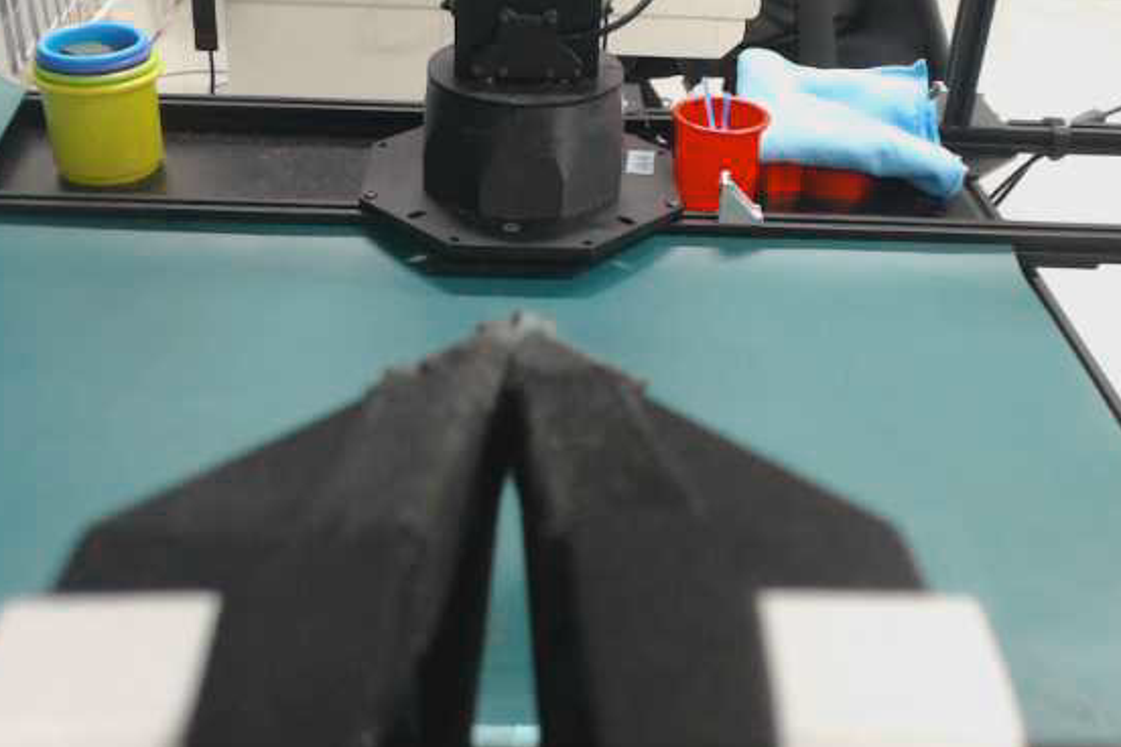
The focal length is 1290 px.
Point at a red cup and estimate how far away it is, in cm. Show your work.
Pixel: (707, 149)
Edges: (674, 154), (757, 151)
Apparent size = sqrt((757 - 674)^2 + (154 - 151)^2) = 83 px
Physical size: about 5.3 cm
Depth = focal length * physical size / apparent size = 1290 * 5.3 / 83 = 82.4 cm
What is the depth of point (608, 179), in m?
0.76
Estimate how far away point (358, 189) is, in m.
0.86
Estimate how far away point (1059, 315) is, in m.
0.74
